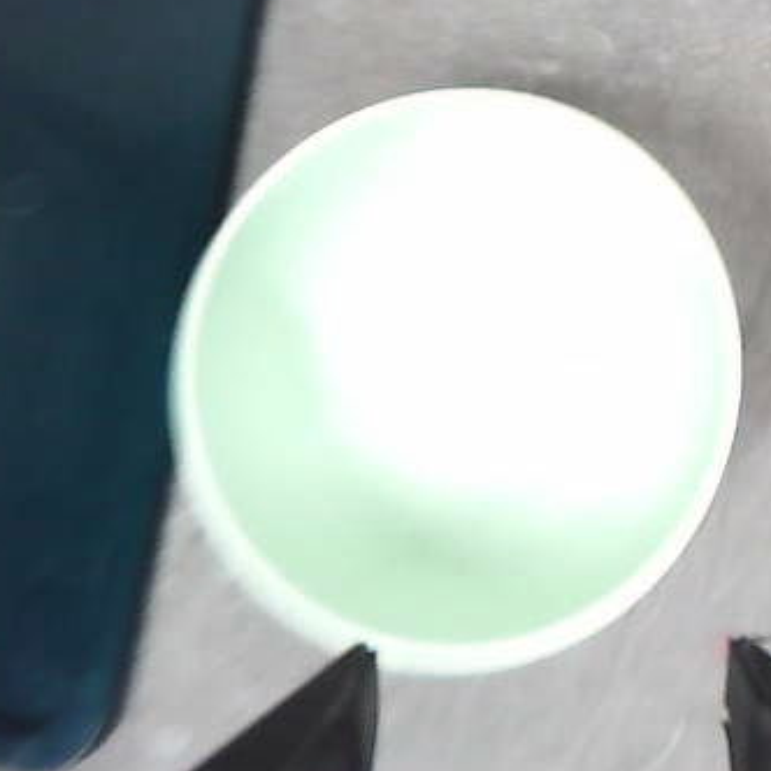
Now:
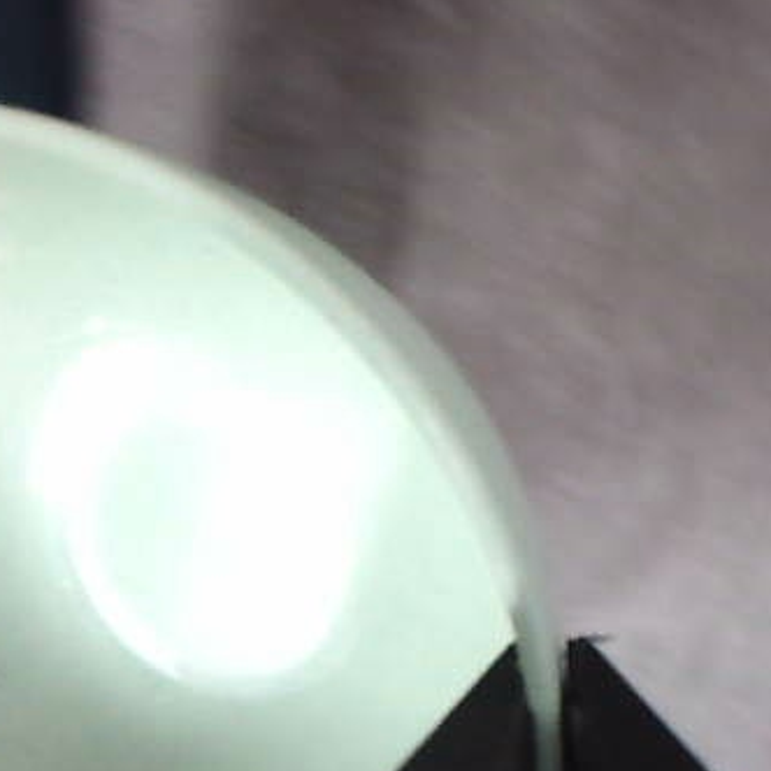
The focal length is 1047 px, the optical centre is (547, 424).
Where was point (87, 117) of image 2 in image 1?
[223, 199]
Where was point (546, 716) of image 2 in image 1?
on the gripper
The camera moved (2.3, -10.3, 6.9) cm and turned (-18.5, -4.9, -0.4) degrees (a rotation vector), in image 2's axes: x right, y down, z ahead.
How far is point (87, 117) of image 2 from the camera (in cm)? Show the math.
In image 1: (223, 199)
Lens distortion: small
With the camera's turn undone = (223, 199) rotated by (18.5, 4.9, 0.4) degrees = (286, -187)
Disparity in y = -187 - 117 = -304 px
Pixels from centre = -187 - 424 = -611 px
Depth = (focal length * move down - pixels from centre * move ahead) / disparity = (1047 * (-10.3) - (-611) * 6.9) / (-304) = (-10784.1 - (-4215.9)) / (-304) = -6568.2 / (-304) = 21.6 cm
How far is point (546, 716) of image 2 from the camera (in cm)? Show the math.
In image 1: it moves with the camera, so can't triangulate
Depth: about 10.8 cm
